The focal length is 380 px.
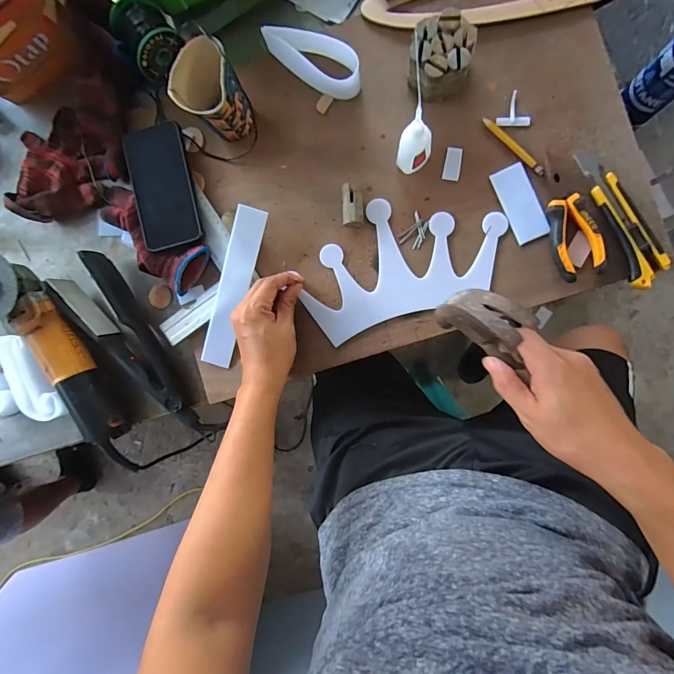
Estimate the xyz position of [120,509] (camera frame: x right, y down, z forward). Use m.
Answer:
(-0.760, 0.605, 1.350)

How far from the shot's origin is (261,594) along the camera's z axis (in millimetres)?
373

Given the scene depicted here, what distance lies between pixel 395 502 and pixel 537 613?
6.91 inches

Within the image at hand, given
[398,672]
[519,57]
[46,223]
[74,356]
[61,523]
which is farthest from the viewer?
[61,523]

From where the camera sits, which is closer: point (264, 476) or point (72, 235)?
point (264, 476)

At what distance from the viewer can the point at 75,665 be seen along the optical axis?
986mm

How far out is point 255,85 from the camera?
0.50 m

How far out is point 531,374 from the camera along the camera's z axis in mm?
341

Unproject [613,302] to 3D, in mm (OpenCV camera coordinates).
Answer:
(812, -101, 1128)

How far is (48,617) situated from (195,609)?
1.19 meters

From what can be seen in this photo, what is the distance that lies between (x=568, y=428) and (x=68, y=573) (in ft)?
4.95

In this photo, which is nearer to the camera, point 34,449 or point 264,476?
point 264,476

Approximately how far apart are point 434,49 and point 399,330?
32.2cm

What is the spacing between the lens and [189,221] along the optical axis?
500 mm

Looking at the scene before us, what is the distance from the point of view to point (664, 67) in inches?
20.00

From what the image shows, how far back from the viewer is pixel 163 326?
20.43 inches

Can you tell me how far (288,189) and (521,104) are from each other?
30.1 cm

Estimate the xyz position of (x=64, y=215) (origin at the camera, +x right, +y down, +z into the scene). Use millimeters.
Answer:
(-396, -176, 559)

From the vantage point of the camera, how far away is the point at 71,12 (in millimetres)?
490

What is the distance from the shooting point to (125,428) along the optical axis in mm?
551

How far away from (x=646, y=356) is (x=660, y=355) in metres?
0.04

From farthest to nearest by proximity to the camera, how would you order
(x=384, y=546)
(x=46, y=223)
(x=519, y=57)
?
(x=46, y=223) > (x=519, y=57) > (x=384, y=546)

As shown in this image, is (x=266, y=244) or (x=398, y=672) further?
(x=266, y=244)
